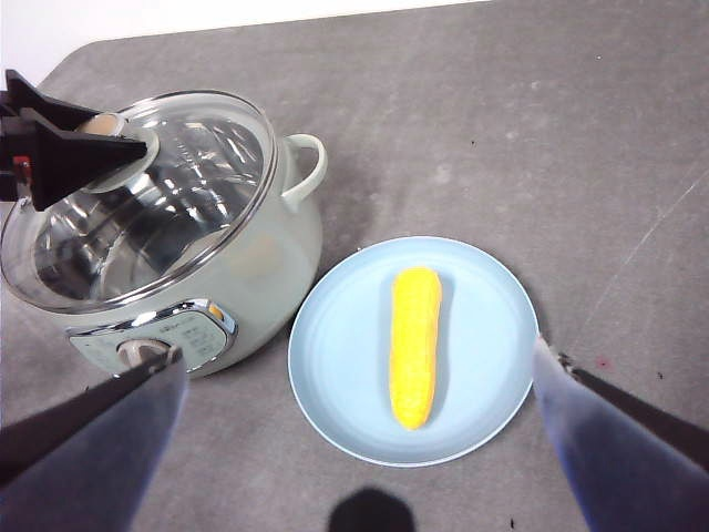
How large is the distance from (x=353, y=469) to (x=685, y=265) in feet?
1.01

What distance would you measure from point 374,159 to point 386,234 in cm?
11.5

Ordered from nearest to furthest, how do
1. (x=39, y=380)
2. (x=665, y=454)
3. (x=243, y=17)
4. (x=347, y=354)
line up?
1. (x=665, y=454)
2. (x=347, y=354)
3. (x=39, y=380)
4. (x=243, y=17)

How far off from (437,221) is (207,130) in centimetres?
23.6

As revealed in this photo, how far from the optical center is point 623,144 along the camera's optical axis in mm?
493

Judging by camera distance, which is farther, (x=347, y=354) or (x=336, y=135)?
(x=336, y=135)

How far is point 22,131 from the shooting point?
0.32 meters

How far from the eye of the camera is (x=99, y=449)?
9.1 cm

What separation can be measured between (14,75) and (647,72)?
591 mm

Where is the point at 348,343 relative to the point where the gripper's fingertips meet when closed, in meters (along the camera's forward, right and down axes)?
(0.296, -0.013, 0.042)

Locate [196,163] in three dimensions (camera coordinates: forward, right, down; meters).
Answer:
(0.492, -0.164, -0.099)

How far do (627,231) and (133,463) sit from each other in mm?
436

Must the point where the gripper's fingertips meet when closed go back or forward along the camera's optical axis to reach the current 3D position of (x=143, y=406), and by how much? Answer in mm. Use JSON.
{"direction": "back", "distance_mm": 28}

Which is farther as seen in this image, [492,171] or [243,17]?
[243,17]

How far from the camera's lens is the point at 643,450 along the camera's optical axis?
90mm

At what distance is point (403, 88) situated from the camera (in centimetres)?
63.8

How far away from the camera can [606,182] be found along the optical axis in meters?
0.47

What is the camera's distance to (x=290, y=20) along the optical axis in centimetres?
82.1

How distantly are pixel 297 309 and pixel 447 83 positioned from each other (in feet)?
1.17

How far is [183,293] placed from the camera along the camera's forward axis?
349mm

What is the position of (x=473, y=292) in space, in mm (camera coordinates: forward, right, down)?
(429, 95, 24)

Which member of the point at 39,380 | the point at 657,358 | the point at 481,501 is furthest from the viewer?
the point at 39,380

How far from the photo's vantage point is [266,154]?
397 mm

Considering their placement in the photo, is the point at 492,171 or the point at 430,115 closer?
the point at 492,171

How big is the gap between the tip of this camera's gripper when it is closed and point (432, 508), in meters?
0.26

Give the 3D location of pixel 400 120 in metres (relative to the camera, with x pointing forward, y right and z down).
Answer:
(0.602, 0.044, -0.174)

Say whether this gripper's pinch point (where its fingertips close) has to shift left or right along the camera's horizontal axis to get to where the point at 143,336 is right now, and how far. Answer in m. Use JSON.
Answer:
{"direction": "left", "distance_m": 0.157}
